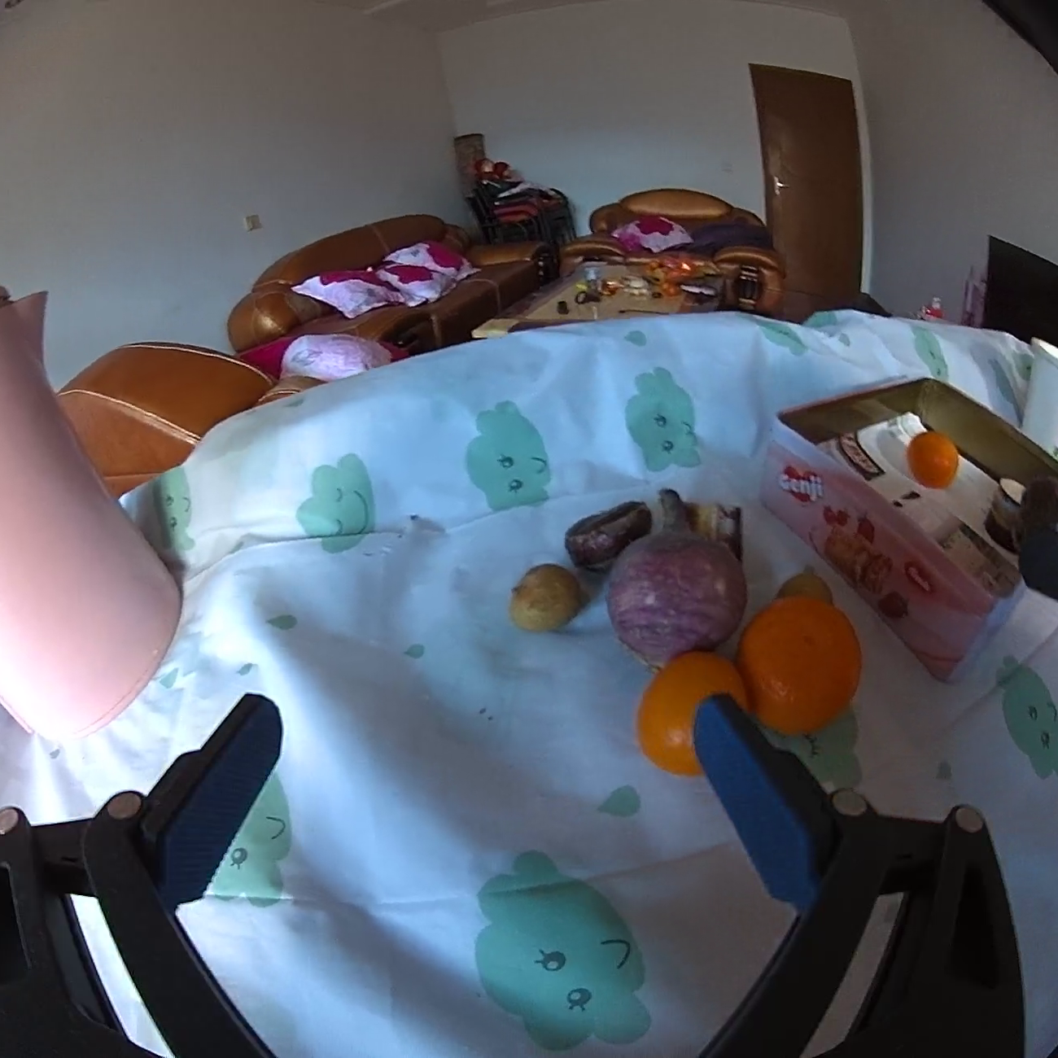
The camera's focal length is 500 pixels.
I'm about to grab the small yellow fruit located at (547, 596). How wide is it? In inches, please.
1.1 inches
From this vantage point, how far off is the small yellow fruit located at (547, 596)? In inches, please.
7.4 inches
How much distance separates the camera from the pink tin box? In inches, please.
5.6 inches
